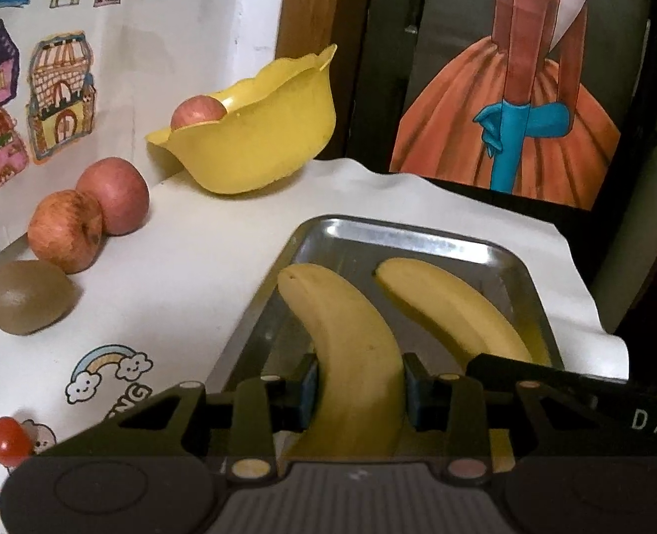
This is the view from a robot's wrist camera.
Q1. What's the 3D distance the spot at pixel (348, 446) to the spot at pixel (336, 258)?
1: 9.5cm
2: 20.7cm
A1. 2

Q2. Which is nearer to the camera, would you say: the spot at pixel (348, 446) or the spot at pixel (131, 383)?
1: the spot at pixel (348, 446)
2: the spot at pixel (131, 383)
A2. 1

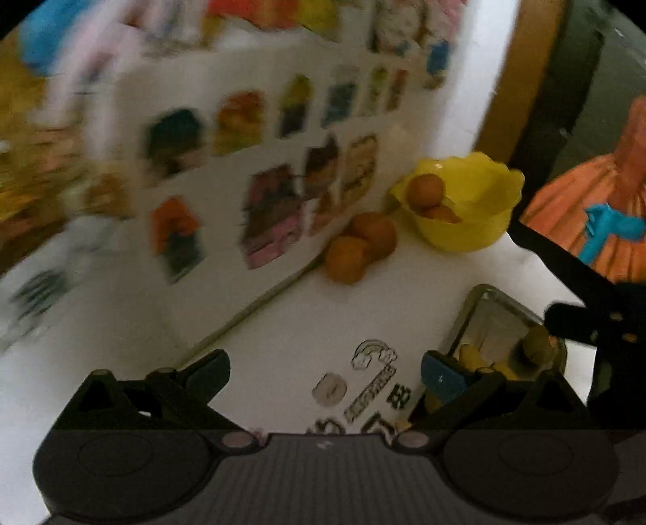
Q3. What's the 3D distance the spot at pixel (463, 206) to the spot at pixel (350, 186)?
1: 26.9cm
2: 6.7cm
3: 13.4cm
4: 3.3cm
A3. 1

Q4. Which is nearer to the camera, would you say: the spot at pixel (124, 211) or the spot at pixel (536, 492)?
1: the spot at pixel (124, 211)
2: the spot at pixel (536, 492)
A4. 2

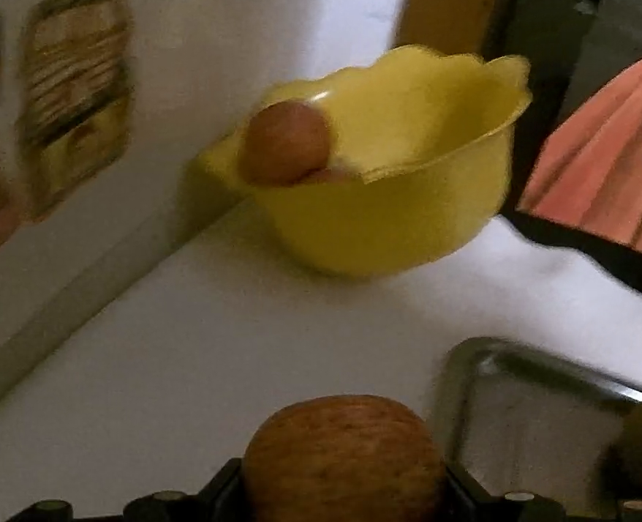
Q5. What's the 3D distance the spot at pixel (246, 50) to the spot at pixel (80, 462)?
1: 28.5cm
2: 13.5cm
A5. 1

Q6. Which is nearer to the camera, would you say: the spot at pixel (311, 83) or the spot at pixel (308, 232)?
1: the spot at pixel (311, 83)
2: the spot at pixel (308, 232)
A6. 2

